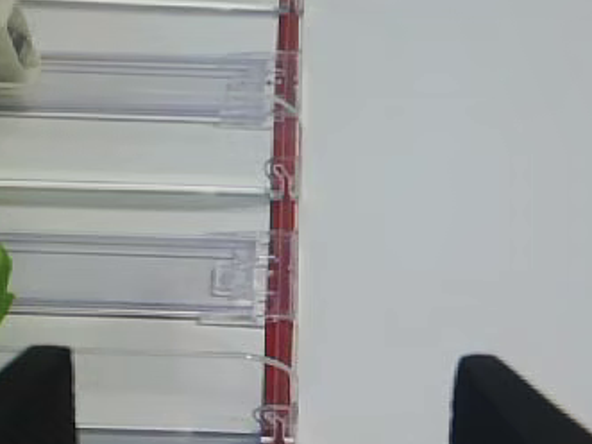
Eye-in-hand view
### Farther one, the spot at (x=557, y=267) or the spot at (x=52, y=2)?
The spot at (x=52, y=2)

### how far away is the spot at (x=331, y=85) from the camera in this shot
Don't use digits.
Forty centimetres

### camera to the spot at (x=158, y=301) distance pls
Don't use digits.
Thirty-three centimetres

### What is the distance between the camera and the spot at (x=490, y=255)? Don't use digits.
Thirty-five centimetres

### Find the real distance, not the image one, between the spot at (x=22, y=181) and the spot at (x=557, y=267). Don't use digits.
Twenty-two centimetres

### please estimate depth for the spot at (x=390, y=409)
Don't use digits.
Thirty-one centimetres

